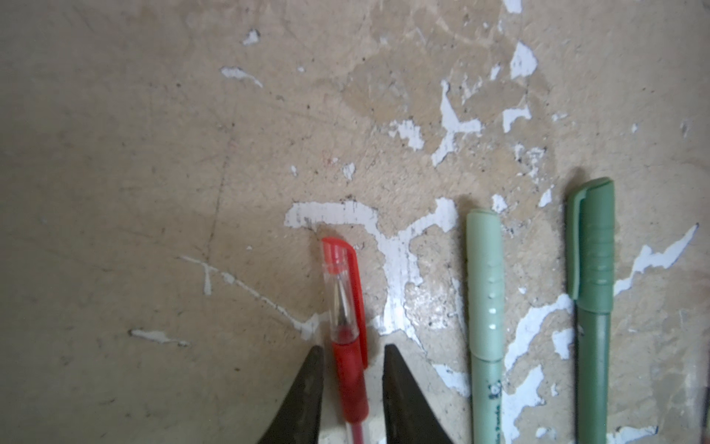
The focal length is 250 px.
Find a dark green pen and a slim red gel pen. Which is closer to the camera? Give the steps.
Dark green pen: pixel (590, 202), depth ≈ 11.2 cm
Slim red gel pen: pixel (341, 273), depth ≈ 8.9 cm
Compare the depths: 8.9 < 11.2
Closer to the camera: slim red gel pen
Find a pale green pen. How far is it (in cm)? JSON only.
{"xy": [484, 239], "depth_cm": 9.8}
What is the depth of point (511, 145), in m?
0.112
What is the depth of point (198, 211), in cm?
8.5
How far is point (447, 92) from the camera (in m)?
0.103
